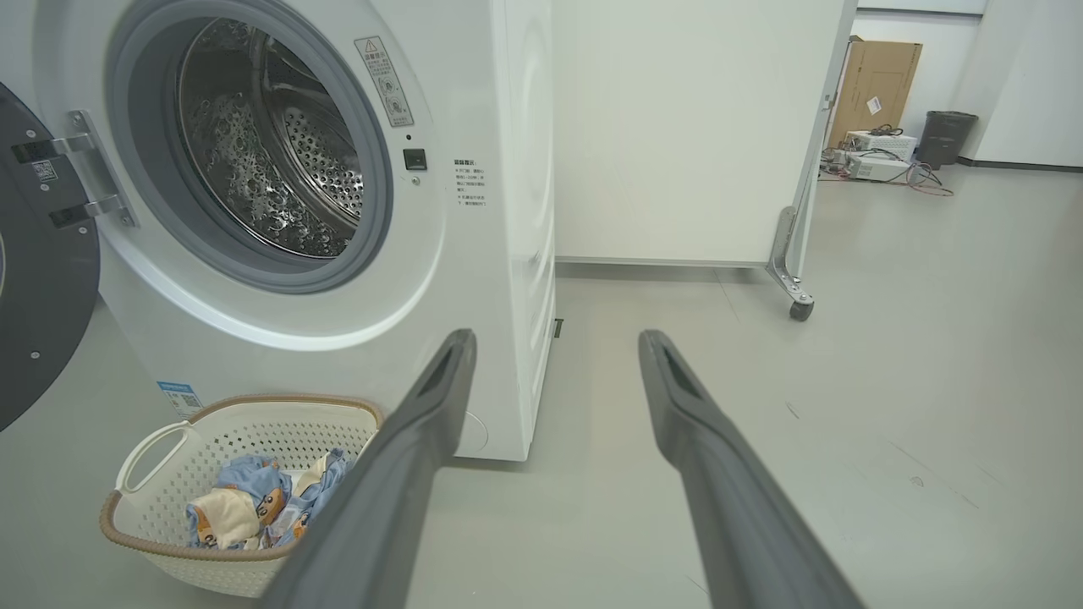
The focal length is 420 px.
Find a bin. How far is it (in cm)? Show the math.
Position in the image: (942, 135)
Opposite edges: (924, 126), (963, 147)
Span in the image = sqrt((963 - 924)^2 + (147 - 126)^2) = 44 px
Actual span ≈ 24.4 cm
Distance = focal length * actual span / span in the image = 420 * 24.4 / 44 = 232.9 cm
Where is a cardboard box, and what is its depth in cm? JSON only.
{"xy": [876, 85], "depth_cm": 249.1}
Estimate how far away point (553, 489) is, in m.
0.614
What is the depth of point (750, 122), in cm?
92.4
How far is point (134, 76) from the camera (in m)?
0.420
